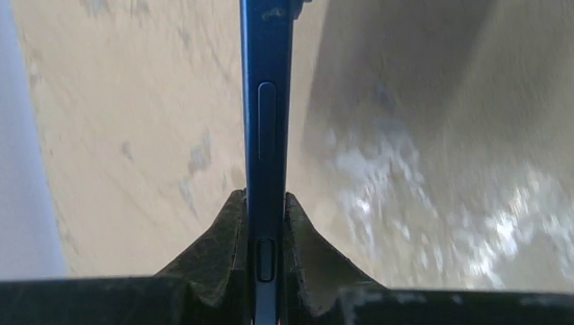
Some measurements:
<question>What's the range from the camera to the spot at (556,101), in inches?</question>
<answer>Estimated at 5 in.</answer>
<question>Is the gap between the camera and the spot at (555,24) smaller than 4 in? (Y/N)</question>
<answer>N</answer>
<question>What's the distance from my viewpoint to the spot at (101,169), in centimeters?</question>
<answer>That's 38 cm.</answer>
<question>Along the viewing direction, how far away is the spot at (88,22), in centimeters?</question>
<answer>It's 29 cm away.</answer>
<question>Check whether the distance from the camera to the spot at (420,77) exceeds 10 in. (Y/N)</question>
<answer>N</answer>
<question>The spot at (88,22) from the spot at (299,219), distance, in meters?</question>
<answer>Roughly 0.25 m in a straight line.</answer>
